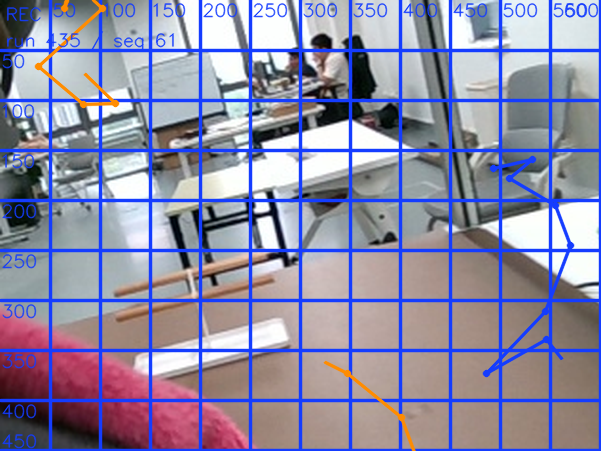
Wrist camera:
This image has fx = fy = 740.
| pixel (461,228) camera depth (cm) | 147.8 |
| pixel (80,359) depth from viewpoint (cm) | 13.5 |
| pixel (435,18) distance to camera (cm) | 140.9 |
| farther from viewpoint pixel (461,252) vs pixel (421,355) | pixel (461,252) |
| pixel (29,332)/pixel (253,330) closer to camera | pixel (29,332) |
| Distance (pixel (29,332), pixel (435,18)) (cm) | 137.5 |
